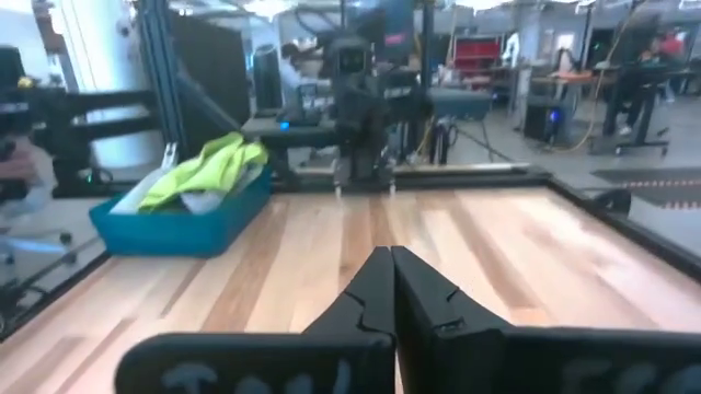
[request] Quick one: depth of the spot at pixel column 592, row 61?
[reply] approx. 4124mm
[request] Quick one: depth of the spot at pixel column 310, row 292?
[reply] approx. 400mm
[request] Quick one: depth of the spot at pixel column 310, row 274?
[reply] approx. 437mm
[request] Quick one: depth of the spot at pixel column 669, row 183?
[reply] approx. 3121mm
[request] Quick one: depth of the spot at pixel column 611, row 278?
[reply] approx. 406mm
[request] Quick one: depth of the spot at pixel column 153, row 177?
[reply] approx. 573mm
